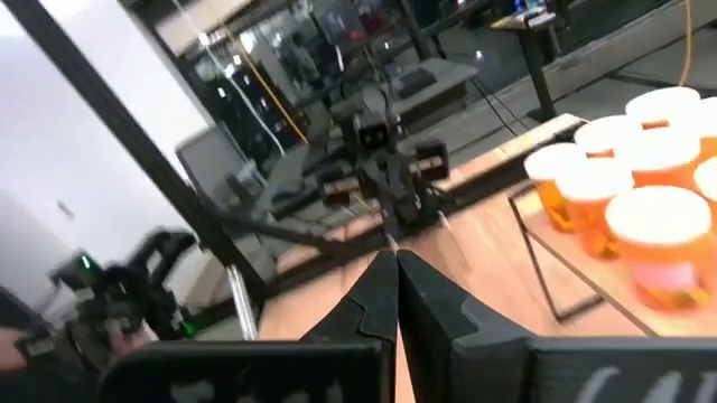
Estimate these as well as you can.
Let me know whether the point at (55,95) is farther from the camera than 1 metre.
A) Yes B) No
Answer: A
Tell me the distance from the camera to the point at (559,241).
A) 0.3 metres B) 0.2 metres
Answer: A
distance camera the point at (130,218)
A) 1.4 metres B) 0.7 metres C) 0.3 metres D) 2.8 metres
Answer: D
